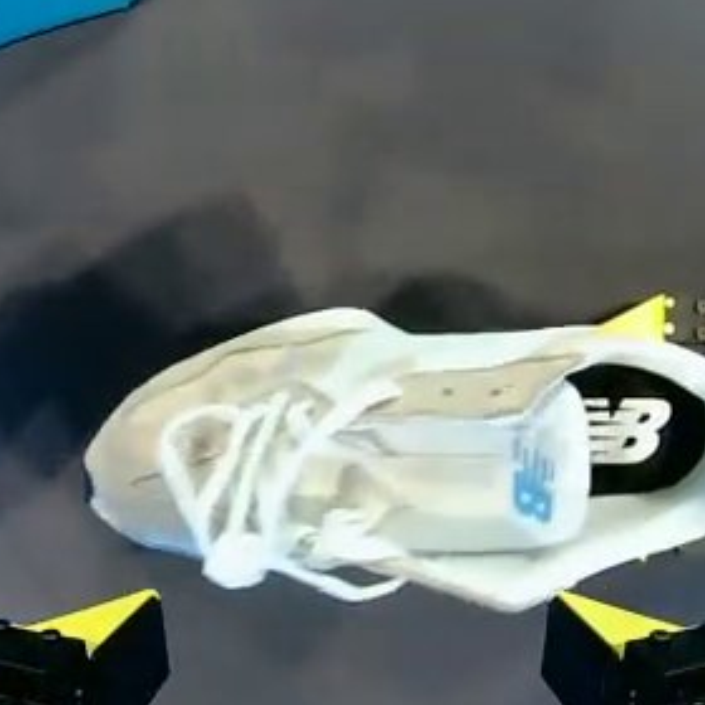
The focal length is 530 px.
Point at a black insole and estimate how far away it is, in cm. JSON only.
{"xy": [650, 424], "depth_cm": 21.3}
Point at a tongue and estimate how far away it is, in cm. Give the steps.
Pixel: (454, 487)
Endpoints: (354, 505), (586, 458)
Apparent size = sqrt((586 - 354)**2 + (505 - 458)**2) = 237 px
Real size ~ 7.6 cm
Distance from the camera = focal length * real size / apparent size = 530 * 7.6 / 237 = 17.0 cm
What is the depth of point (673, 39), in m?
0.23
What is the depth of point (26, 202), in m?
0.26
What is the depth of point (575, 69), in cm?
23.7
